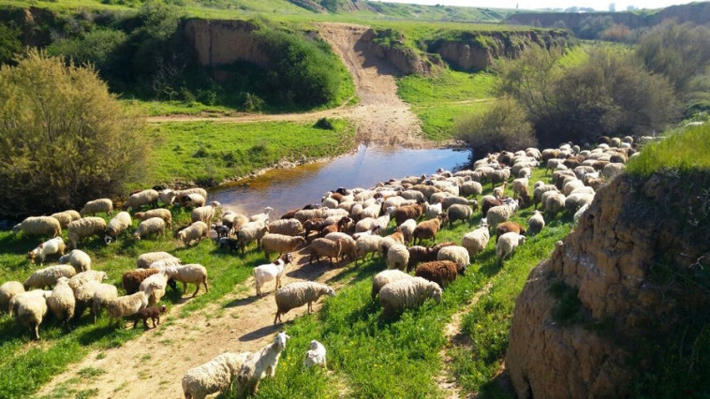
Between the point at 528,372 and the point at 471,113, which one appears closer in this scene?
the point at 528,372

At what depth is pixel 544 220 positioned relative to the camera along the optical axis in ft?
61.6

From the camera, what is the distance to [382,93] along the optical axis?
183ft

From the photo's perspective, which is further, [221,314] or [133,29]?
[133,29]

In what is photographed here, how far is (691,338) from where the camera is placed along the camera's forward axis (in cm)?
619

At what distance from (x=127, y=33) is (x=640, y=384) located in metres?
57.6

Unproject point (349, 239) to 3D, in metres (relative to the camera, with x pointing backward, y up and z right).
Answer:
(-17.22, -1.51, -0.20)

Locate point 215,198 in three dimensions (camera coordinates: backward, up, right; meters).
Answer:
(-28.23, 0.09, -8.66)

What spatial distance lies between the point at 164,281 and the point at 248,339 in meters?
3.92

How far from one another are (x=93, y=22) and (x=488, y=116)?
146 ft

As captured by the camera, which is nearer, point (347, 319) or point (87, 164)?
point (347, 319)

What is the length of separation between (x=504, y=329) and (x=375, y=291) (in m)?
3.88

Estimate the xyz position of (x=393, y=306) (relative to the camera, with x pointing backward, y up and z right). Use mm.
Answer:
(-11430, -2703, 980)

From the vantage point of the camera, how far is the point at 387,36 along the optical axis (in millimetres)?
66250

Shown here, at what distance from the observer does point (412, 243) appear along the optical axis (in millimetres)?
17875

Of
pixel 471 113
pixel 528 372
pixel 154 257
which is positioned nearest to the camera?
pixel 528 372

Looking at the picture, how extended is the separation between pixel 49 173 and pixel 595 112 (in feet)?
123

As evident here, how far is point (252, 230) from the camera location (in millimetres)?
18719

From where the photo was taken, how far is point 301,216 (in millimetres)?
21422

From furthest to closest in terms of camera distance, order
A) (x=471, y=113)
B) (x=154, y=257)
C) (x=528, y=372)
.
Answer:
(x=471, y=113), (x=154, y=257), (x=528, y=372)

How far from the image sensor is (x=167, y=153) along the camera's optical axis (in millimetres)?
32125

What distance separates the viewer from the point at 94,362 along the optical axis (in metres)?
11.2

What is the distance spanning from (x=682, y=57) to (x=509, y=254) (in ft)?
151
